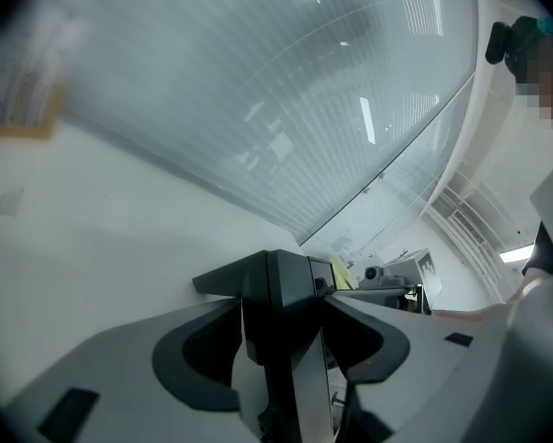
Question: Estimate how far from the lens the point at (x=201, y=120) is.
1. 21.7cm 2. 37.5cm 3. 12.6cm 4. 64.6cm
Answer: 1. 21.7cm

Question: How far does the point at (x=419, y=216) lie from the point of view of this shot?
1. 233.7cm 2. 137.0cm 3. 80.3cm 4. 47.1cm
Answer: 1. 233.7cm

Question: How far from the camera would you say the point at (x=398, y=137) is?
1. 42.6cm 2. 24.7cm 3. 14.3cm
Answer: 1. 42.6cm

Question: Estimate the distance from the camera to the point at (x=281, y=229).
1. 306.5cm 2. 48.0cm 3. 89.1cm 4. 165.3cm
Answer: 2. 48.0cm

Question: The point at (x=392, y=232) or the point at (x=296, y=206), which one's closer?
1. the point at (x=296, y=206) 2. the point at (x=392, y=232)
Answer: 1. the point at (x=296, y=206)

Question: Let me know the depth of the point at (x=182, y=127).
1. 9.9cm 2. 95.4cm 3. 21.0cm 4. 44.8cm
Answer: 3. 21.0cm

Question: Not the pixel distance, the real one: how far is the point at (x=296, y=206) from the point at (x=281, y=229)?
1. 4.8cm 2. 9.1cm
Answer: 2. 9.1cm

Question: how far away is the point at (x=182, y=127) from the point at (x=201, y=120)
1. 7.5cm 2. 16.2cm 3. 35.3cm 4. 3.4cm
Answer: 4. 3.4cm

